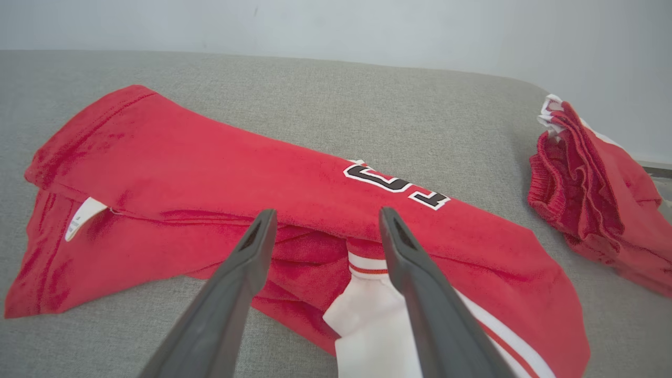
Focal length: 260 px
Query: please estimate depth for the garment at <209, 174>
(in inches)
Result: Close to 7.2 inches.
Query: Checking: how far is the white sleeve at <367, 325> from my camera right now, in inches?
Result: The depth is 5.8 inches.
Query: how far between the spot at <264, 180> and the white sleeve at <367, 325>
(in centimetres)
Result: I get 11.6 centimetres.
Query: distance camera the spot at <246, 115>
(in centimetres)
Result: Roughly 27.1 centimetres from the viewpoint.
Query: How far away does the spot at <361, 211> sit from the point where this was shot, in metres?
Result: Close to 0.163 metres.
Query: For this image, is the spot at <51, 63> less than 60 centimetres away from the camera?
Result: Yes.
